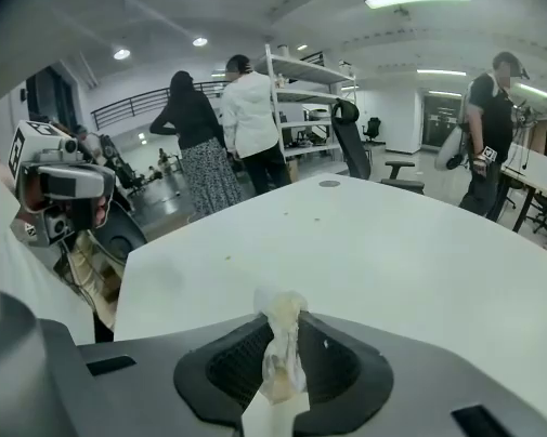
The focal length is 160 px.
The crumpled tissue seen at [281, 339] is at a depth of 0.09 metres.
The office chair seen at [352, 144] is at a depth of 1.00 metres.
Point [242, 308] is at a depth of 0.15 metres.
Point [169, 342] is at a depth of 0.13 metres.
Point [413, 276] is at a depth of 0.14 metres.
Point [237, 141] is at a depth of 1.44 metres.
